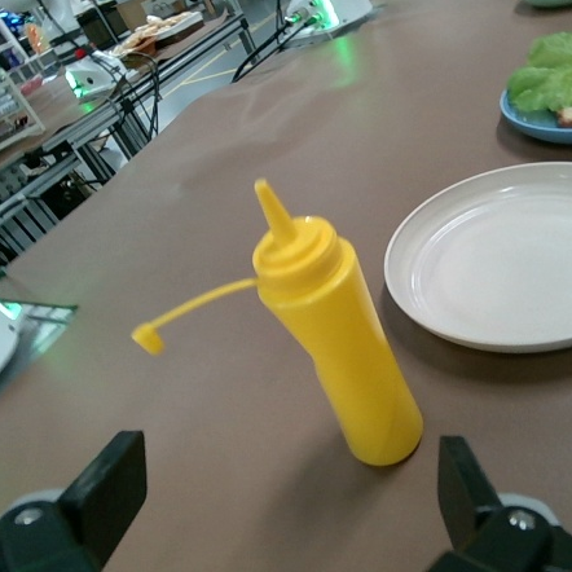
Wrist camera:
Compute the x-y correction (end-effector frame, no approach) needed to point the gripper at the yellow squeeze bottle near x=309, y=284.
0.003m right, 0.046m up
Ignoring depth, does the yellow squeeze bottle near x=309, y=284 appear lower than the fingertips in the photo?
no
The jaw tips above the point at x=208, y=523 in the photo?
yes
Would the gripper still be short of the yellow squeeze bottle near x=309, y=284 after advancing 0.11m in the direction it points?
no
